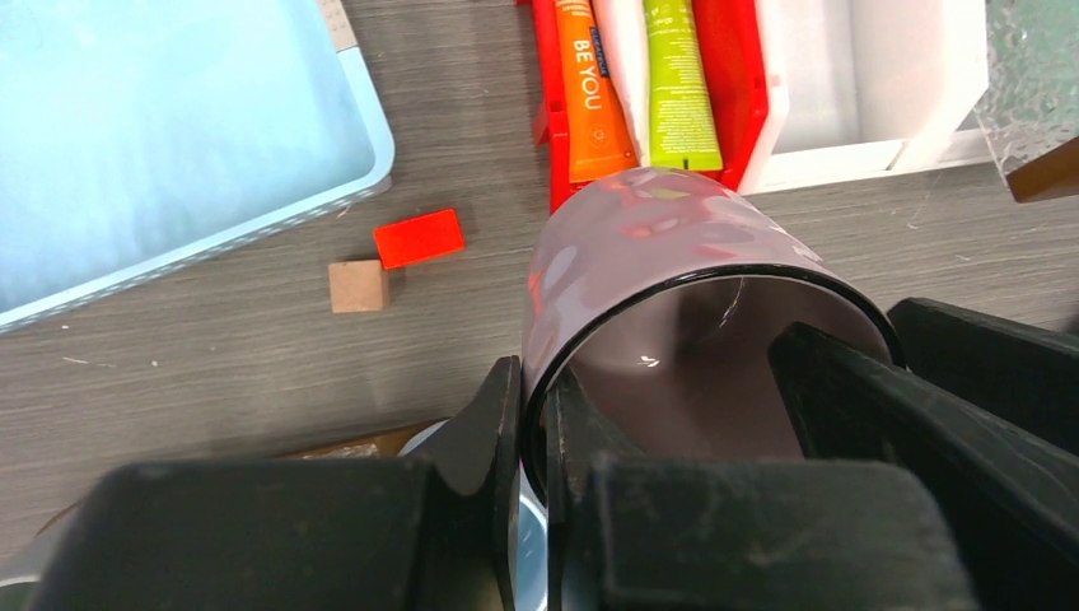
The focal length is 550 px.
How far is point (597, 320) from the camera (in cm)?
11.2
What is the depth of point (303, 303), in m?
0.352
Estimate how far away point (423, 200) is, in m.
0.356
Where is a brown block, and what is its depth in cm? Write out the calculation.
Pixel: (358, 285)
Edges: (330, 288), (388, 284)
Apparent size = √((388 - 330)² + (288 - 284)²) = 58 px
Real size ≈ 3.4 cm
Depth = focal length · real size / apparent size = 550 · 3.4 / 58 = 32.2 cm
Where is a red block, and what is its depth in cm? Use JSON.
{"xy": [419, 237], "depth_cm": 33.3}
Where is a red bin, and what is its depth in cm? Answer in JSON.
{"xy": [736, 77], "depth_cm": 31.1}
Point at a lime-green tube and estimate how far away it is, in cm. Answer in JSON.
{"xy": [675, 89], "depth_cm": 32.4}
